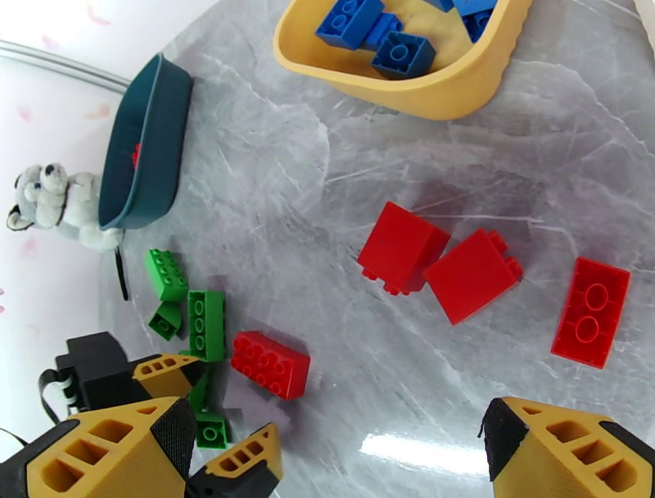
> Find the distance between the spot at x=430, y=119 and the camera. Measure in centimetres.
19.7 cm
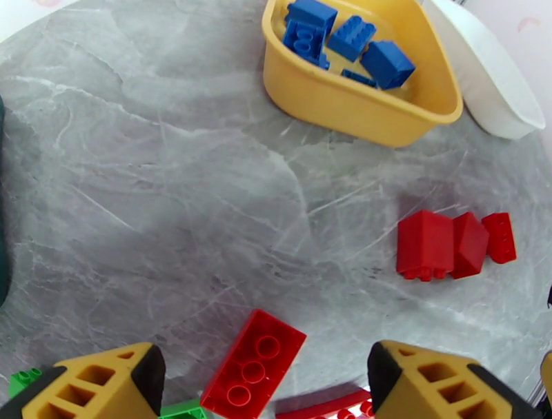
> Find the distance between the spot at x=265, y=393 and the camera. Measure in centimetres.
13.5 cm
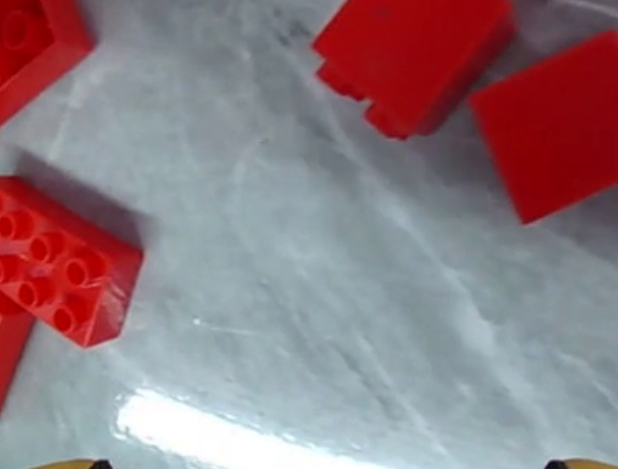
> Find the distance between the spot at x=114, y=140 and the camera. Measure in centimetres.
21.8 cm
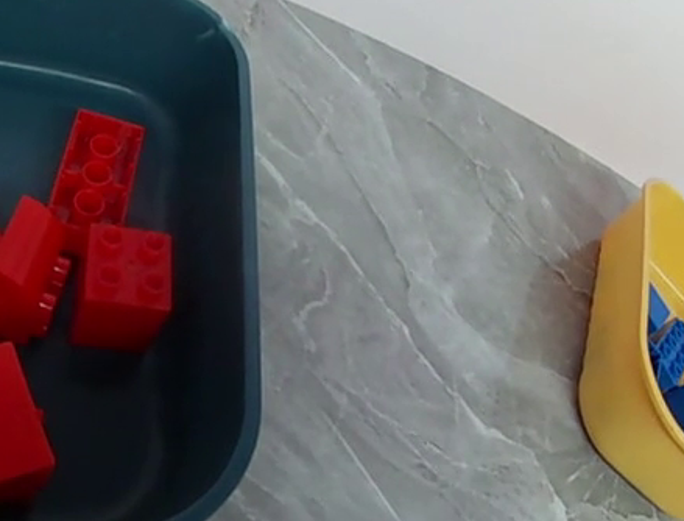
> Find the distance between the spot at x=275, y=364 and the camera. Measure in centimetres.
28.2 cm
